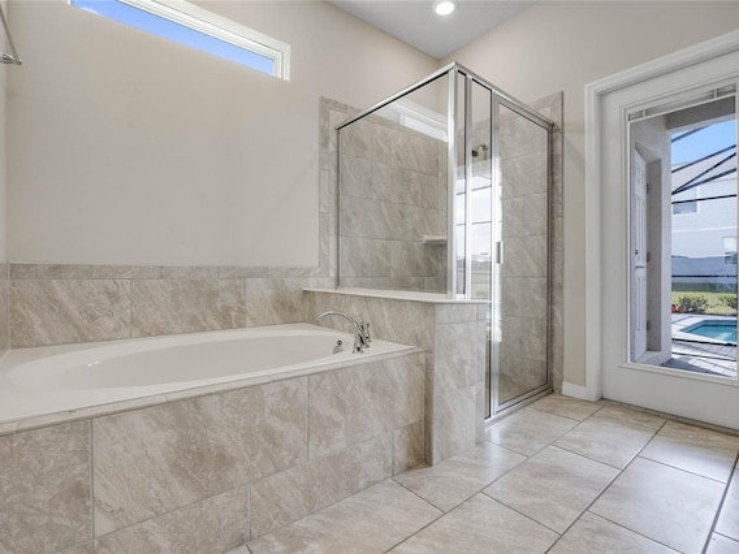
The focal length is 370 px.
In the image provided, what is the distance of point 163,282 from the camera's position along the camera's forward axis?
2056mm

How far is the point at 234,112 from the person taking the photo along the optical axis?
229 cm

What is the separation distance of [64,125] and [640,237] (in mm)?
3307

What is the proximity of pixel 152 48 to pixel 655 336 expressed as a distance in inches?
135

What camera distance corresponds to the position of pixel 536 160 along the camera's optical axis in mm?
2660

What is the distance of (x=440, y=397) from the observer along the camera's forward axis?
5.68 ft

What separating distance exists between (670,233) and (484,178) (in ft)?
3.88

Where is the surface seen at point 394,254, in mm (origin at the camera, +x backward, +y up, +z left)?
(-2751, 171, -189)

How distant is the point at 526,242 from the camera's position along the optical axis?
8.63 feet

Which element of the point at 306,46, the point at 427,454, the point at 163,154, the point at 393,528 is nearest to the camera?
the point at 393,528

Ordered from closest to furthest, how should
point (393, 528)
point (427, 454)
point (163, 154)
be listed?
point (393, 528)
point (427, 454)
point (163, 154)

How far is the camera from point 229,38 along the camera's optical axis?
92.9 inches

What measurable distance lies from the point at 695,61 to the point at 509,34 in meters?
1.32

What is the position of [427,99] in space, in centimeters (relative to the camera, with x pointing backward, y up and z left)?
(-230, 111, -36)

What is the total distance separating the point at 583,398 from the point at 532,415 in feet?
1.69

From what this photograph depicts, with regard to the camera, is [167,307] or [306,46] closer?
[167,307]

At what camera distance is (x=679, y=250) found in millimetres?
2214

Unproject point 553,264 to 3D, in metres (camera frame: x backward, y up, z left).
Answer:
(-2.69, 0.09, -1.34)

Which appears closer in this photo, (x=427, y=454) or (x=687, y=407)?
(x=427, y=454)

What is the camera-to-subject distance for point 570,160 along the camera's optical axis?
2.61 meters

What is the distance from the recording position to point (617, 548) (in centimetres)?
119

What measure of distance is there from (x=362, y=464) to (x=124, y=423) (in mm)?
897
